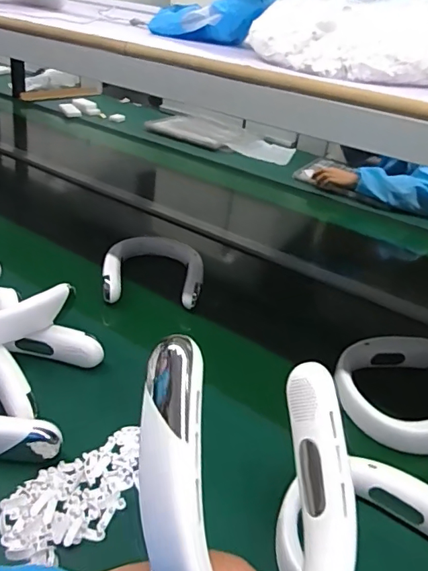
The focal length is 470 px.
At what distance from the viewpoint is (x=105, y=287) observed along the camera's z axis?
2.870 feet

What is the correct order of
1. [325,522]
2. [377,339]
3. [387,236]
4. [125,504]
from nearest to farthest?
[325,522], [125,504], [377,339], [387,236]

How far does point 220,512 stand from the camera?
60.9cm

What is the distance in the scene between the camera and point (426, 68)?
0.493 meters

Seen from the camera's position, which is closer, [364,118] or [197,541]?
[197,541]

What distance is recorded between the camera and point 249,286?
2.052m

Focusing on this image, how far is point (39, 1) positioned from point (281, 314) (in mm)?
1327

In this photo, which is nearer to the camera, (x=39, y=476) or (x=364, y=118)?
(x=364, y=118)

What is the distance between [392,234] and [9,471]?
51.00 inches

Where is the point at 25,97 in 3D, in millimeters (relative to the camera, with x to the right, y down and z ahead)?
(-799, -799, 1870)

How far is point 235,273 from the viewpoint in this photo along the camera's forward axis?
2130 millimetres

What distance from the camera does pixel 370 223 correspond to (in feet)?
5.047

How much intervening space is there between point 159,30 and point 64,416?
0.587 meters

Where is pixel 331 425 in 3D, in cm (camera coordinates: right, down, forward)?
(10.8, 12.5, 46.7)

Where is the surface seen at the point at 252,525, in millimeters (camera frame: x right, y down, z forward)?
(42, 265, 585)

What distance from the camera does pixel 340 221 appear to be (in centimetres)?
158.0

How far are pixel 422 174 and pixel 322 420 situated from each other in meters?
1.303

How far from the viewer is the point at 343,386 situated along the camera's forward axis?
75.8cm

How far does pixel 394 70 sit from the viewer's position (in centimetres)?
48.1

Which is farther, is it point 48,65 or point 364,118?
point 48,65

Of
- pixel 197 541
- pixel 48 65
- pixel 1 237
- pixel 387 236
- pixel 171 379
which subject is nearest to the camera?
pixel 197 541

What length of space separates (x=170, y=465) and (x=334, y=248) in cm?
190.7

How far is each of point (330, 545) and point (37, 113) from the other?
1855 mm
